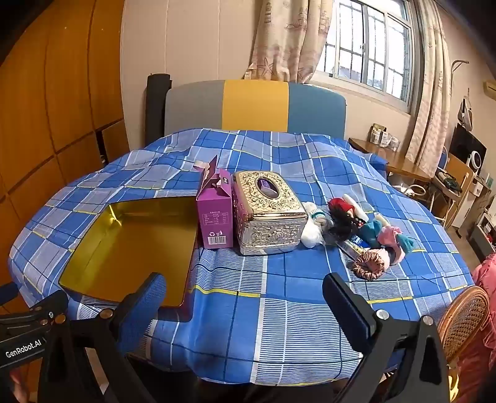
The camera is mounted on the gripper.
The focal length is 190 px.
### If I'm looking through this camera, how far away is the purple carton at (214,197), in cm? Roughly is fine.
From the viewpoint of this photo, the purple carton at (214,197) is 32 centimeters away.

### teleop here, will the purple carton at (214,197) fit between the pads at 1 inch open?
Nope.

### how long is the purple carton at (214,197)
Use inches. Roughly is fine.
The length of the purple carton at (214,197) is about 7 inches.

